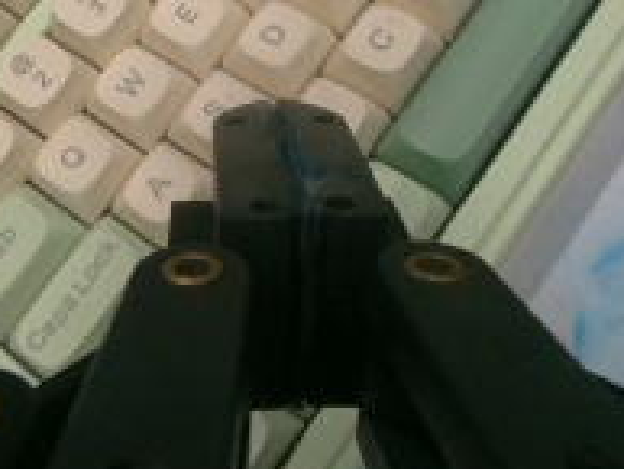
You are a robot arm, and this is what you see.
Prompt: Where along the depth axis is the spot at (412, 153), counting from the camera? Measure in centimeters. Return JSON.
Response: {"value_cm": 15}

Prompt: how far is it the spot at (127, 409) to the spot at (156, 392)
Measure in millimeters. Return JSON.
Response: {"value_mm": 3}

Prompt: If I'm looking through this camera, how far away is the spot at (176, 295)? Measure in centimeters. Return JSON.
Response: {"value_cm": 8}

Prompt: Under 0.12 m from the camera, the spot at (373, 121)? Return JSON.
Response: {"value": false}

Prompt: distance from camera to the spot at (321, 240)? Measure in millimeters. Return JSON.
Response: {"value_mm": 90}

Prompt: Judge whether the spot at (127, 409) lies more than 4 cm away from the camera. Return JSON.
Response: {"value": true}

